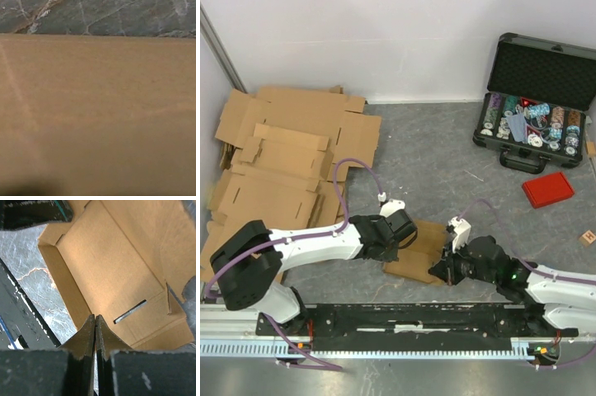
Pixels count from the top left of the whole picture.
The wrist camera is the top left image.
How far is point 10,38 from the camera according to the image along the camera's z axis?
0.146 metres

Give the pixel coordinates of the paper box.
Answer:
(195, 116)

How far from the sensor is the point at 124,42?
155 mm

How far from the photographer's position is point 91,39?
0.152 metres

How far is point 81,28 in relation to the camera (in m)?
0.153

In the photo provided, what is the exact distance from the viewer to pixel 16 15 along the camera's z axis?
0.144 meters

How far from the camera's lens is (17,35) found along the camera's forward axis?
14.7cm

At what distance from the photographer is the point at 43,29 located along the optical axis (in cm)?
14.9
